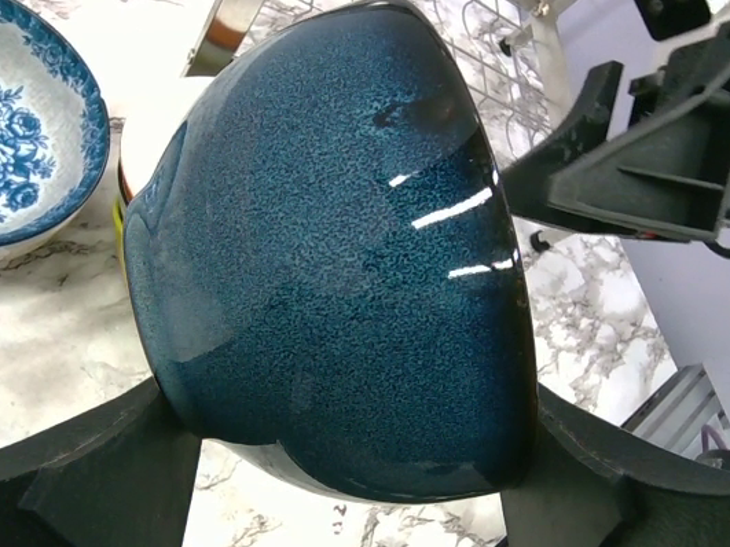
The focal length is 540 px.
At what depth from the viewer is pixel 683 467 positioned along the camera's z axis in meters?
0.072

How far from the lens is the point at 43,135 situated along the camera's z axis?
277 millimetres

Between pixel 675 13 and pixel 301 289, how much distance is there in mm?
319

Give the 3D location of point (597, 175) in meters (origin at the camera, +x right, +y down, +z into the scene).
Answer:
(0.102, -0.043, 0.236)

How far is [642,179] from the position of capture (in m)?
0.241

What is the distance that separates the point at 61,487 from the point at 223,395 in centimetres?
3.0

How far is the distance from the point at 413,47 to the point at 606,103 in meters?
0.263

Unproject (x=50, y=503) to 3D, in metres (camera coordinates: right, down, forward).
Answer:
(-0.043, 0.031, 0.072)

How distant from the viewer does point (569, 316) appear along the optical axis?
0.571 metres

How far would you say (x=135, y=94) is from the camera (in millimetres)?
365

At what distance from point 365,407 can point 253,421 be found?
0.022m

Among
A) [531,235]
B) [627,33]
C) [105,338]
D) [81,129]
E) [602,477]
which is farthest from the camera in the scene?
[627,33]

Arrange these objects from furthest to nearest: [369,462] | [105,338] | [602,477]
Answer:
[105,338]
[369,462]
[602,477]

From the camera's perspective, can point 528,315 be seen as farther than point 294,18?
No

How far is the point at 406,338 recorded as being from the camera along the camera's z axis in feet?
0.280

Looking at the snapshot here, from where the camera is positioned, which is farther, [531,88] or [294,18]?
[531,88]

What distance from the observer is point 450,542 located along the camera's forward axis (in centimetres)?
39.1

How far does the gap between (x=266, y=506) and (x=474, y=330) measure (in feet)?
0.935

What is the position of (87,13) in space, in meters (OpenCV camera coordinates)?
(-0.184, -0.172, 0.365)

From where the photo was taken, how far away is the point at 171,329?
102mm

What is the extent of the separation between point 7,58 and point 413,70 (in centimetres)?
25.9

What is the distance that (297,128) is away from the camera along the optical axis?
3.58 inches

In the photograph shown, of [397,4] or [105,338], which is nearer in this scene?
[397,4]
